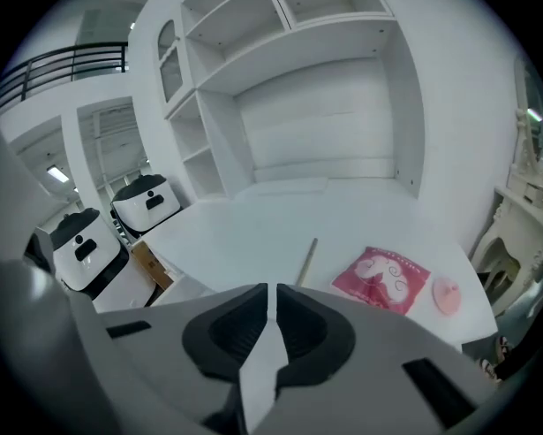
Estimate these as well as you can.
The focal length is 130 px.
depth at the point at 249,199 (m) = 0.532
Euclidean the point at 305,106–the point at 250,107 (m) = 0.282
shallower of the point at 322,243 and the point at 373,127 = point at 322,243
camera-to-point at 278,221 distance (m) = 0.334
the point at 341,108 distance from lens (m) = 0.411
the point at 250,107 depth (m) = 0.562
sensor-to-point at 305,106 distance (m) = 0.468
